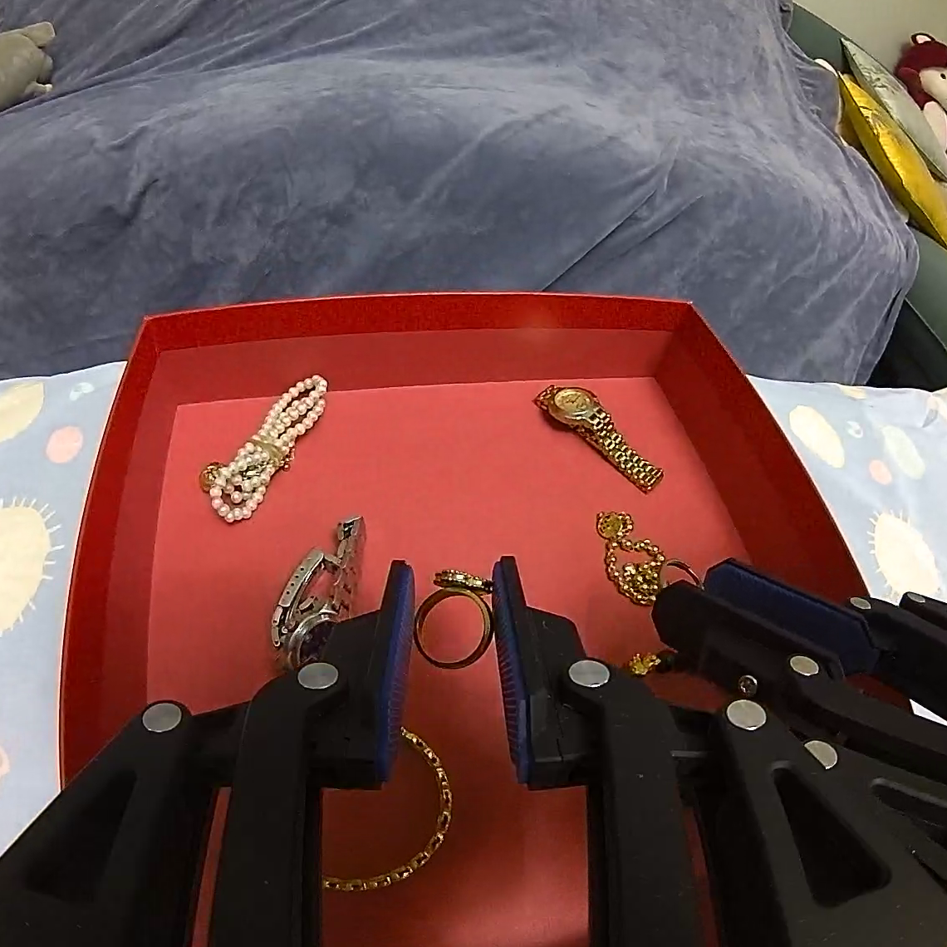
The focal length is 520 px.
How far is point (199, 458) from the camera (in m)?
0.187
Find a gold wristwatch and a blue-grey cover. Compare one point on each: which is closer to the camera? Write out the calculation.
Gold wristwatch: at (571, 407), depth ≈ 21.5 cm
Blue-grey cover: at (303, 92), depth ≈ 51.4 cm
Depths: 21.5 < 51.4
Closer to the camera: gold wristwatch
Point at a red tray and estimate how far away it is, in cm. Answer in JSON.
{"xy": [433, 441], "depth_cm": 21.0}
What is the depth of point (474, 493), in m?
0.197
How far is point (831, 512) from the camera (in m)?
0.220
